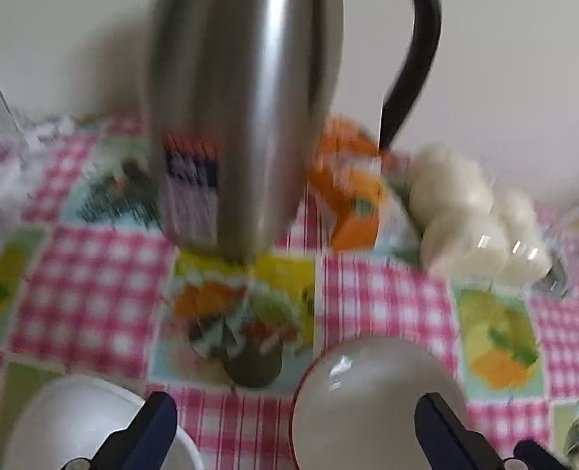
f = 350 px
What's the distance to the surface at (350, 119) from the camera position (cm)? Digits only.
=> 39.5
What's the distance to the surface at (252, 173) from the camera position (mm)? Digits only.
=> 210
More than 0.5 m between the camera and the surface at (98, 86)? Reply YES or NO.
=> NO.
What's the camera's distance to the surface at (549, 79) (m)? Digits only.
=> 0.314
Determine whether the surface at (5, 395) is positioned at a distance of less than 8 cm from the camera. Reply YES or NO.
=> NO.
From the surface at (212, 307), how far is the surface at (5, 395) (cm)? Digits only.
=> 18.0
